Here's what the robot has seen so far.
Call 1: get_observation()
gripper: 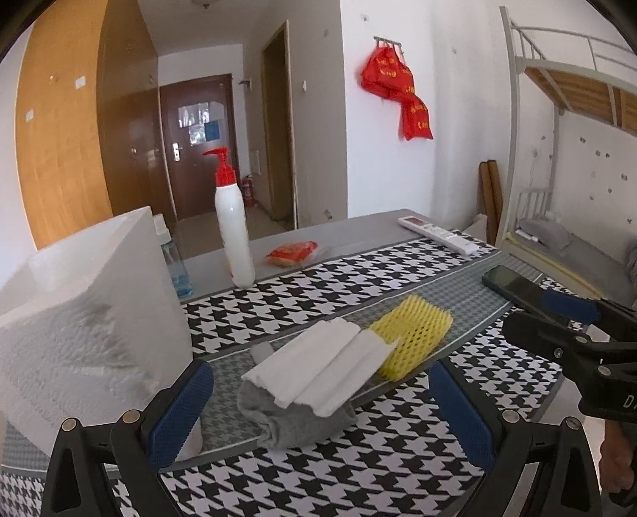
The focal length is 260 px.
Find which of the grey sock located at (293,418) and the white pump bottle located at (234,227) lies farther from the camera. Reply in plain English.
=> Between the grey sock located at (293,418) and the white pump bottle located at (234,227), the object deeper in the scene is the white pump bottle.
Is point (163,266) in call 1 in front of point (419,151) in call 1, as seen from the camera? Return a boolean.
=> true
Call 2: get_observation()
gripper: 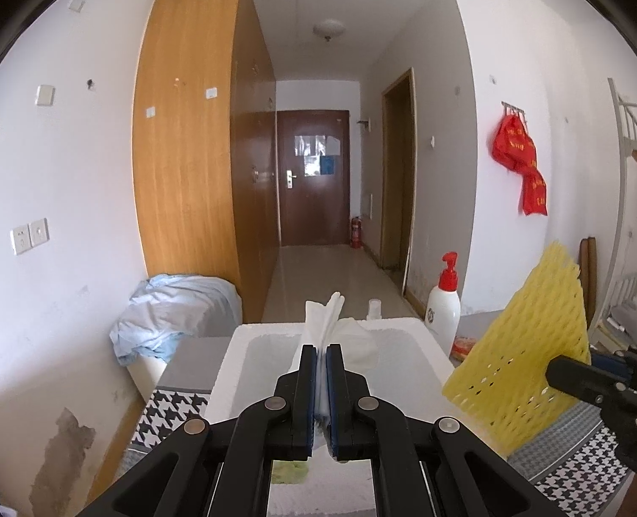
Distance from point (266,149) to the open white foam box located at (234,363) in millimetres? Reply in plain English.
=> The vector from the open white foam box located at (234,363) to point (266,149) has a length of 2537 mm.
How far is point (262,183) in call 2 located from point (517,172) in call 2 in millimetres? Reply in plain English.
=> distance from point (262,183) in call 2 to point (517,172) in call 2 is roughly 1937 mm
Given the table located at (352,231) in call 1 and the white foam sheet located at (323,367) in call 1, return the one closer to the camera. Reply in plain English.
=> Between the table located at (352,231) in call 1 and the white foam sheet located at (323,367) in call 1, the one more in the foreground is the white foam sheet.
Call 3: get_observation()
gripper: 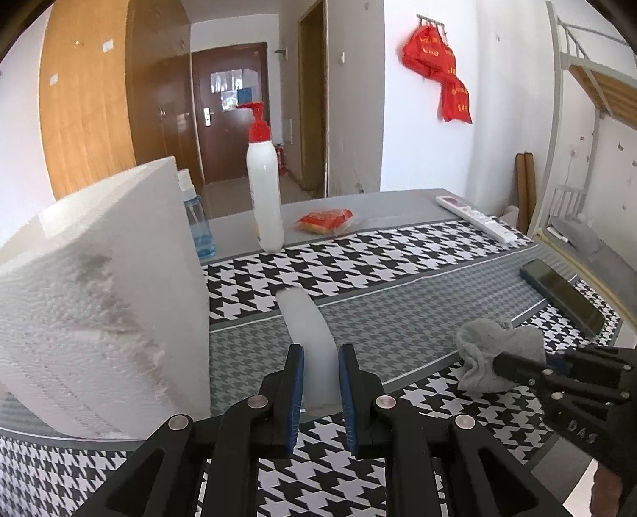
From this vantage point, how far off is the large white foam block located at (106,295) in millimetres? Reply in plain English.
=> The distance from the camera to the large white foam block located at (106,295) is 72 mm.
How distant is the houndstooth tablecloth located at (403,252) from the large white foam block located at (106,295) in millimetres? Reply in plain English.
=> Going straight from the large white foam block located at (106,295) to the houndstooth tablecloth located at (403,252) covers 318 mm.
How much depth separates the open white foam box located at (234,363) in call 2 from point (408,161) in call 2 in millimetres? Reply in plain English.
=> Compared with the open white foam box located at (234,363) in call 2, point (408,161) in call 2 is farther from the lens by 1930 mm.
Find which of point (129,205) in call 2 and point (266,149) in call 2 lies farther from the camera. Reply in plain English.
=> Comparing point (129,205) in call 2 with point (266,149) in call 2, the object at greater depth is point (266,149) in call 2.
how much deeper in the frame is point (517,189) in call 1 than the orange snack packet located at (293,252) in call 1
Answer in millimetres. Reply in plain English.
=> Seen from the camera, point (517,189) in call 1 lies further off than the orange snack packet located at (293,252) in call 1 by about 683 mm.
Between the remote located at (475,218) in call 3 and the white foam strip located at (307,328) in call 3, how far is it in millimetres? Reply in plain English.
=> distance from the white foam strip located at (307,328) in call 3 to the remote located at (475,218) in call 3 is roughly 402 mm
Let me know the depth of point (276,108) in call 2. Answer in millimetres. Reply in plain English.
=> The distance between the lens and point (276,108) in call 2 is 3155 mm.
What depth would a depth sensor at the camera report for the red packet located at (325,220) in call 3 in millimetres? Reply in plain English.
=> The picture puts the red packet located at (325,220) in call 3 at a depth of 366 mm.
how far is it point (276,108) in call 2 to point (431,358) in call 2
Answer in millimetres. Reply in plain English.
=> Point (276,108) in call 2 and point (431,358) in call 2 are 3739 mm apart.
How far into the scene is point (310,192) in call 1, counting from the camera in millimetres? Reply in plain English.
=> The estimated depth of point (310,192) in call 1 from the camera is 1817 mm.
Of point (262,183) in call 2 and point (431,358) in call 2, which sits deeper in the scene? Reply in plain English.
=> Between point (262,183) in call 2 and point (431,358) in call 2, the object deeper in the scene is point (262,183) in call 2.
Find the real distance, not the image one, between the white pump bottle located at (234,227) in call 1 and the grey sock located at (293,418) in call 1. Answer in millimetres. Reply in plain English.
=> The straight-line distance between the white pump bottle located at (234,227) in call 1 and the grey sock located at (293,418) in call 1 is 234 mm.
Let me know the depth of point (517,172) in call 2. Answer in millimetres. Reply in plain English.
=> In camera coordinates, point (517,172) in call 2 has a depth of 1077 mm.
